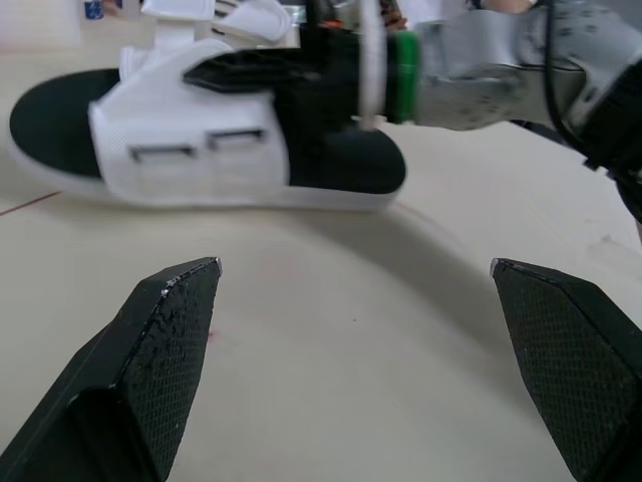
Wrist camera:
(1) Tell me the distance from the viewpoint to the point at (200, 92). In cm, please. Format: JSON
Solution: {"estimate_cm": 23.8}
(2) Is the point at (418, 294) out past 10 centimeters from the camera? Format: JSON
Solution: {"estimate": true}
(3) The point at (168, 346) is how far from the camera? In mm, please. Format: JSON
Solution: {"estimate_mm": 69}
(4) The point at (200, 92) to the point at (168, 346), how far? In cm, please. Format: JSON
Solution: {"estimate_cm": 20.5}
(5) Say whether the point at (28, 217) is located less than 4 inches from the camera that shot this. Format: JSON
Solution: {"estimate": false}
